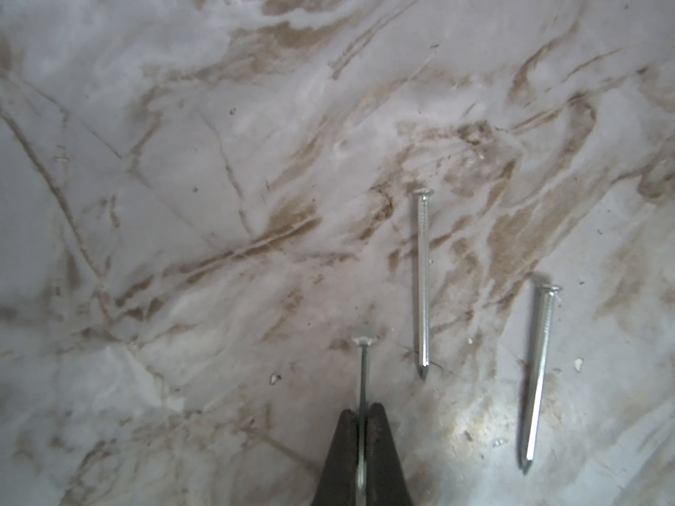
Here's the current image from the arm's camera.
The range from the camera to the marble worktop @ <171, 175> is 10 centimetres.
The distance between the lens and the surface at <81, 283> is 11 centimetres.
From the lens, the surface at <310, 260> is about 10 centimetres away.
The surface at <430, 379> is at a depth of 9 centimetres.
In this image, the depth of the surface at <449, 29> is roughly 10 centimetres.
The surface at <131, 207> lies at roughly 11 centimetres from the camera.
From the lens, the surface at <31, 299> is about 11 centimetres away.
